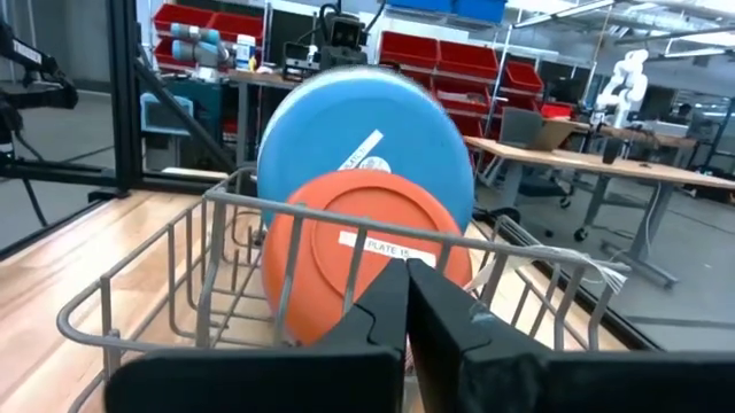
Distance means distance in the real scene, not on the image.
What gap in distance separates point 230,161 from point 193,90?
198.2 centimetres

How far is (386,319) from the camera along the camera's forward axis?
0.223ft

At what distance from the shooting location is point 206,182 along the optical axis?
2.472 feet

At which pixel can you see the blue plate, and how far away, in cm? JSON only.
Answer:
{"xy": [368, 126], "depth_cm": 43.3}

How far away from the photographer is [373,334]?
0.063m

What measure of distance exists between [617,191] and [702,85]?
8.249 feet

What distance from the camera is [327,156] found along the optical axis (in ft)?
1.397

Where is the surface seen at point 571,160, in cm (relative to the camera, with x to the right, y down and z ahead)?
(130.3, -31.4, 237.5)

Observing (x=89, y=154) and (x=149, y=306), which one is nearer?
(x=149, y=306)

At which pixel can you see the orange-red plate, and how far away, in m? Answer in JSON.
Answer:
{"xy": [343, 248], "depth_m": 0.316}

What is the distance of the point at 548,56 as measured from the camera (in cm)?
459.1

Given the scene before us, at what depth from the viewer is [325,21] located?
0.586 meters

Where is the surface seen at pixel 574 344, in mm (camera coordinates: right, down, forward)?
(227, 151, 407)

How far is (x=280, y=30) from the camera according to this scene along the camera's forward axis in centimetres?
363.6

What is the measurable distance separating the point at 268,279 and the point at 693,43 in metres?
6.384

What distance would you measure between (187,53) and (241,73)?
39.6cm

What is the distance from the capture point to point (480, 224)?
0.804 m

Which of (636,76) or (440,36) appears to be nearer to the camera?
(636,76)

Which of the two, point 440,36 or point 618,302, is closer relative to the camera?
point 618,302
